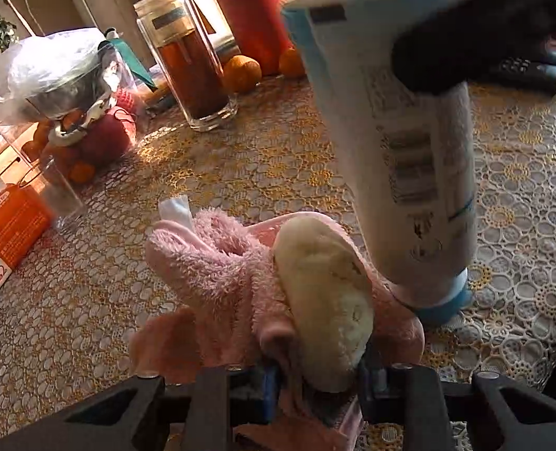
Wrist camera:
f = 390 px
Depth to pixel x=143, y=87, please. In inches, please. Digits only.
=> 22.3
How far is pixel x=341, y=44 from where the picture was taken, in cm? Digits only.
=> 9.1
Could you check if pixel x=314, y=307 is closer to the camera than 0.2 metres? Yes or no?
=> yes
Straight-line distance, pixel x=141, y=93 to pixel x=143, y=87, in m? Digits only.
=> 0.011
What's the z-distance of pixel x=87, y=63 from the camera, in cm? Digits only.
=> 43.3
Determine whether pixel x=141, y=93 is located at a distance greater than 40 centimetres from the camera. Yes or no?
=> yes
